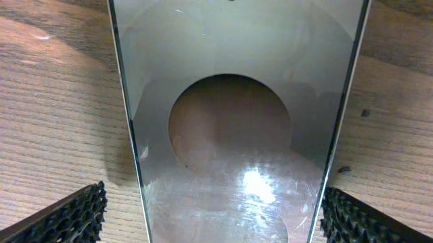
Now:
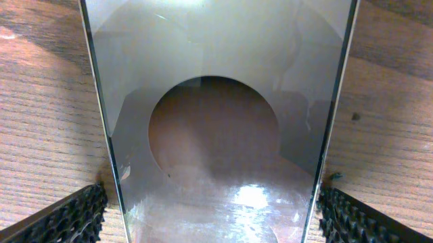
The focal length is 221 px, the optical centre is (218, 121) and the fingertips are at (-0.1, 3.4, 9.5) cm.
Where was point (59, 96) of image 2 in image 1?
[86, 92]
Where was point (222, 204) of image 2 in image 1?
[235, 194]
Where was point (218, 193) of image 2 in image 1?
[231, 184]
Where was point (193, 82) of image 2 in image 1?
[211, 79]
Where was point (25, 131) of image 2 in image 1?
[55, 123]
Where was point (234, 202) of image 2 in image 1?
[246, 192]
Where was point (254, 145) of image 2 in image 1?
[267, 138]
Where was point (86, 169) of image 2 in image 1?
[108, 159]
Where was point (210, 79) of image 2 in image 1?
[227, 76]
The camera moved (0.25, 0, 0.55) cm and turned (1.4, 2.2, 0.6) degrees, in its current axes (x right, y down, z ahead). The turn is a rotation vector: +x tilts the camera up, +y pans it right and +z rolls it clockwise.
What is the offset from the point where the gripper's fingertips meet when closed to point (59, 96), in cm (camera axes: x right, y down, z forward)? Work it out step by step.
In image 1: (86, 92)
Lens distortion: small, but the point shifts too little to triangulate reliably
Depth by eye ~ 8.1 cm
Right of the camera = (x - centre x) * depth / focal length = (59 - 218) * 8.1 / 221 = -5.8 cm
Down from the camera = (y - centre y) * depth / focal length = (96 - 121) * 8.1 / 221 = -0.9 cm
Offset = (right, down, depth) - fingertips = (-5.8, -0.9, 8.1) - (-0.1, 3.4, 9.5) = (-5.7, -4.3, -1.4) cm
Between the fingers? no
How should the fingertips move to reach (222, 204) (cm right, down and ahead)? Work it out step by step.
In image 1: (235, 194)
Lens distortion: small
Corrected for the turn = (235, 194) rotated by (-1.4, -2.2, -0.6) degrees = (227, 200)
Disparity in x = 227 - 222 = 5 px, too small to triangulate
Depth by eye ~ 9.8 cm
Right of the camera = (x - centre x) * depth / focal length = (222 - 218) * 9.8 / 221 = 0.2 cm
Down from the camera = (y - centre y) * depth / focal length = (204 - 121) * 9.8 / 221 = 3.7 cm
Offset = (right, down, depth) - fingertips = (0.2, 3.7, 9.8) - (-0.1, 3.4, 9.5) = (0.3, 0.3, 0.3) cm
Between the fingers? yes
